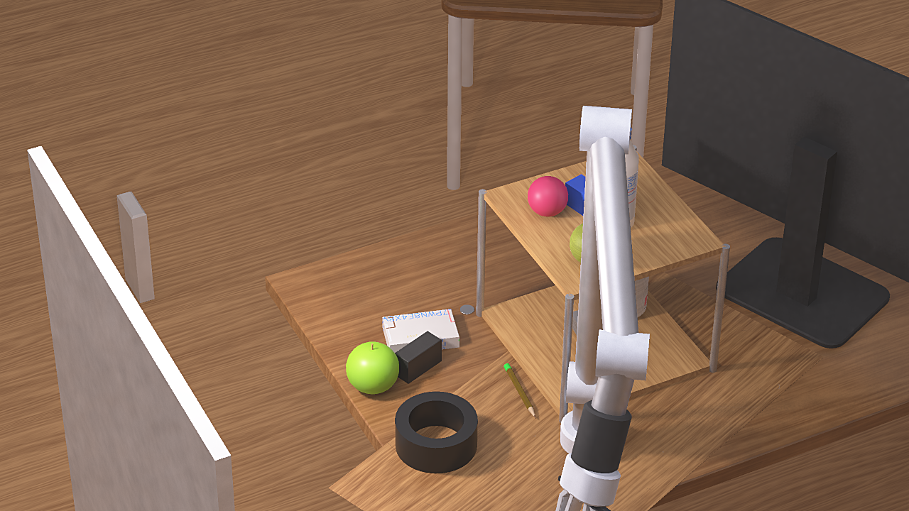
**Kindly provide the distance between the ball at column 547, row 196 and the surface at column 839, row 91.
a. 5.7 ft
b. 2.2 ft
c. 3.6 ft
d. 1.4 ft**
d

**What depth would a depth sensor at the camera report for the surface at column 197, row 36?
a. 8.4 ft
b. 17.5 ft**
b

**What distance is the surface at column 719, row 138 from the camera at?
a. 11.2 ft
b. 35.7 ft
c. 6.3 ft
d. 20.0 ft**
a

